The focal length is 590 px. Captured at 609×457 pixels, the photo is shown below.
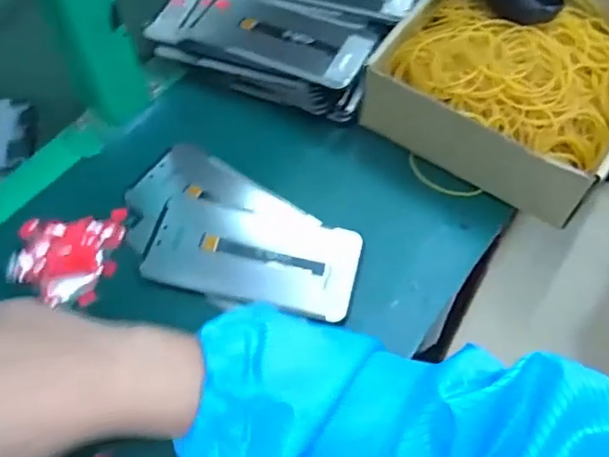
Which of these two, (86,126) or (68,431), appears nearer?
(68,431)

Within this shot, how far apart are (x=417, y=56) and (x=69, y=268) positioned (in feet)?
1.026

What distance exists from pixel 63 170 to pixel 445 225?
318 mm

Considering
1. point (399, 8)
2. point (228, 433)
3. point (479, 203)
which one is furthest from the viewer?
point (399, 8)

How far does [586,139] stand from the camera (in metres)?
0.446

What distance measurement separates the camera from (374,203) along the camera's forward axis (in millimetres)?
475

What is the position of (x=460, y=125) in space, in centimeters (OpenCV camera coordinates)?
(11.7, -7.7, 43.6)

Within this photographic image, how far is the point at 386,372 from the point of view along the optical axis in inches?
13.01

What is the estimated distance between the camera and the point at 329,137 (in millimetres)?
521

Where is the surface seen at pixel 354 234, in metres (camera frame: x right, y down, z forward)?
(0.038, 0.004, 0.451)

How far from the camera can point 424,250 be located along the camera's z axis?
453mm

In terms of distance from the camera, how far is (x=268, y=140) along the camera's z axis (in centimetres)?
51.9

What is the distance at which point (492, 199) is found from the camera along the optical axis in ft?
1.564

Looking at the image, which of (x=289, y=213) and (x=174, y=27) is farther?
(x=174, y=27)

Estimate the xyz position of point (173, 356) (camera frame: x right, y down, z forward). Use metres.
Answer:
(-0.070, 0.068, 0.316)

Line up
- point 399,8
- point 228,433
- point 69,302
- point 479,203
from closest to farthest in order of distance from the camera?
point 228,433
point 69,302
point 479,203
point 399,8

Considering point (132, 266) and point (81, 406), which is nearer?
point (81, 406)

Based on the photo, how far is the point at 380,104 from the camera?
1.567ft

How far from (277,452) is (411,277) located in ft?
0.652

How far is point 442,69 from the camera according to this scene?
0.453m

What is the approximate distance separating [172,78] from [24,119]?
5.38 inches

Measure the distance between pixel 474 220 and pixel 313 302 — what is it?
0.147m

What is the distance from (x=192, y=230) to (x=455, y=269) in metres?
0.204
